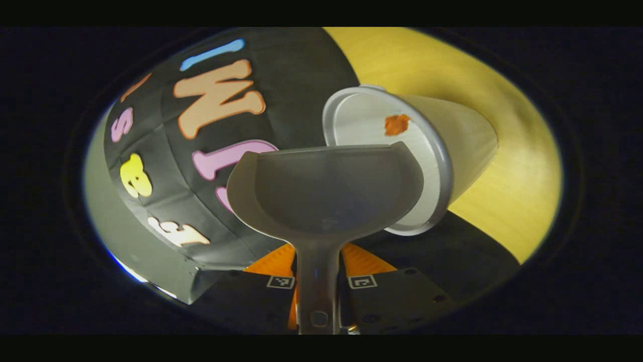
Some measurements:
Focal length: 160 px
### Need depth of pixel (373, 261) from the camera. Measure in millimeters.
91 millimeters

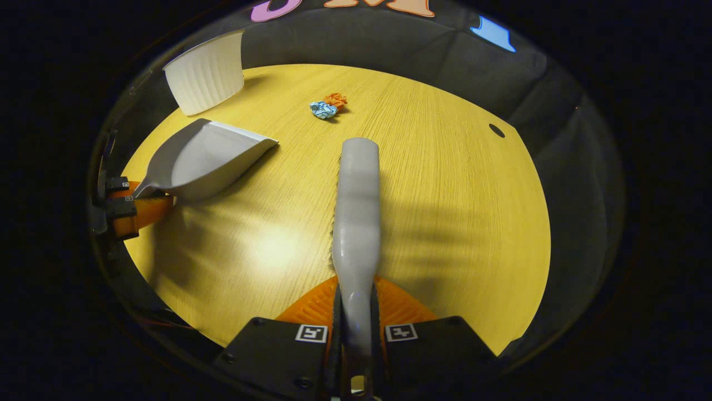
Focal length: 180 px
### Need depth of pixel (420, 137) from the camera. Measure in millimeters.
234 millimeters

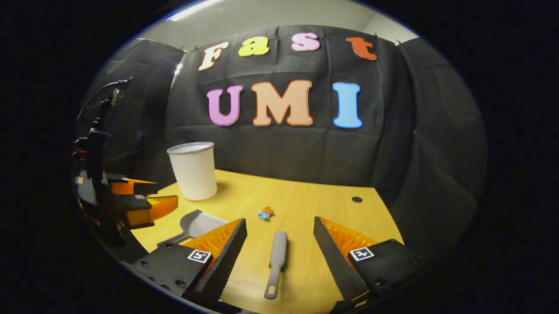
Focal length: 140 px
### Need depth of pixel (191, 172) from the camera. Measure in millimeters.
458 millimeters

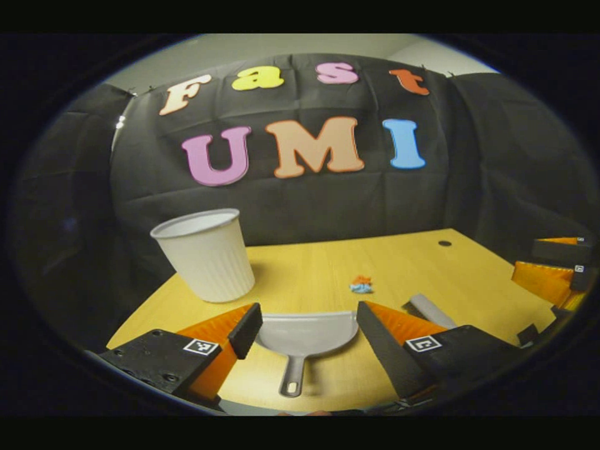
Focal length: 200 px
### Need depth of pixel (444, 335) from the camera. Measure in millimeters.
60 millimeters

